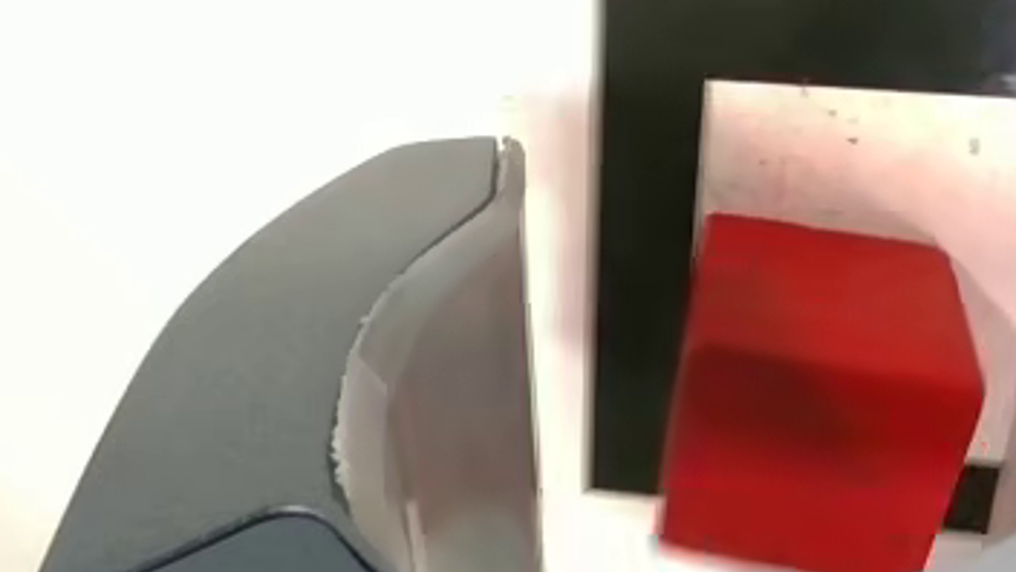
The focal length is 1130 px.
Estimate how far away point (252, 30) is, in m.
0.19
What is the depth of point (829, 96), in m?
0.18
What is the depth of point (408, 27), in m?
0.18
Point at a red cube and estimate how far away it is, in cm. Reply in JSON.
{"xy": [824, 417], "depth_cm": 16.0}
